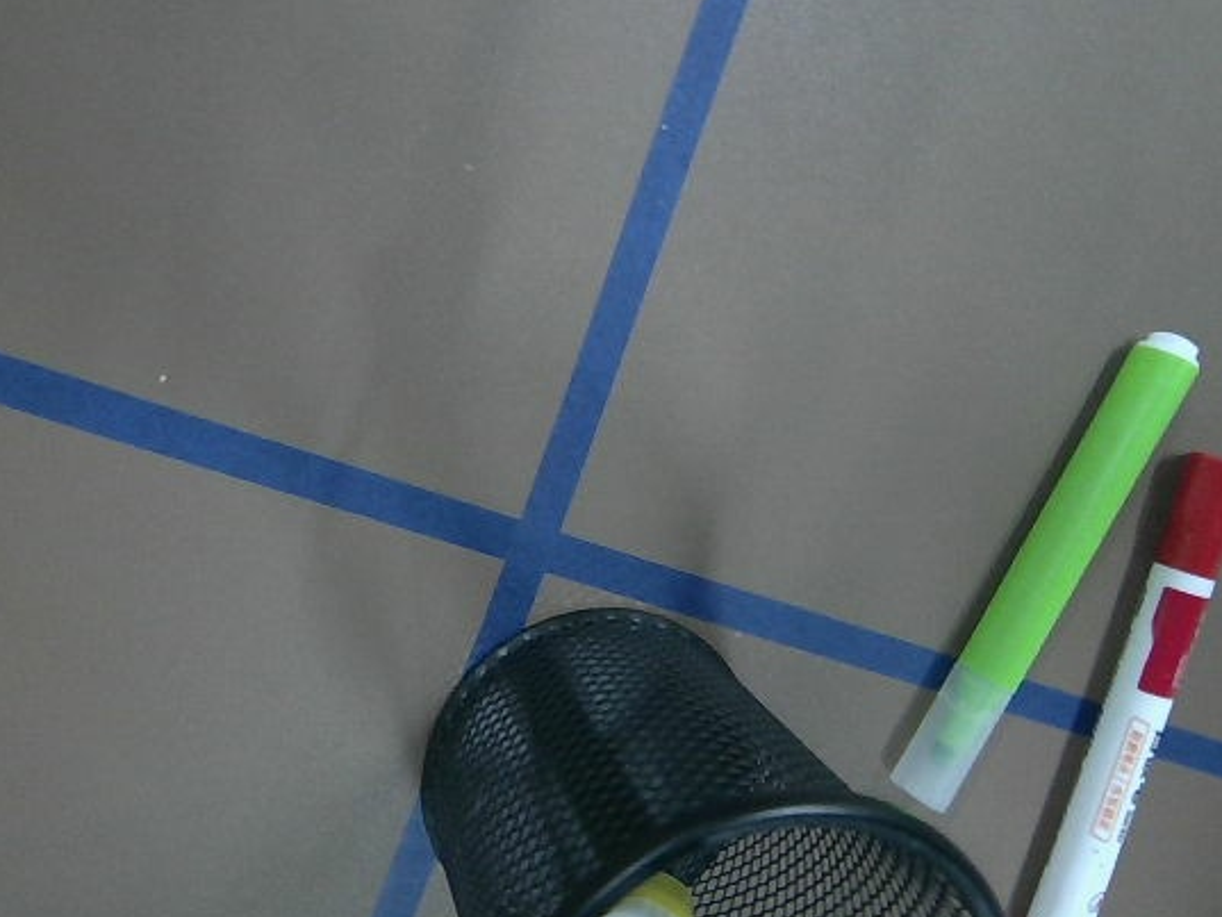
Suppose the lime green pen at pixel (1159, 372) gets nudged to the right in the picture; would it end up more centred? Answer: no
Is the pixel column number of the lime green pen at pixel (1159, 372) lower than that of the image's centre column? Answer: no
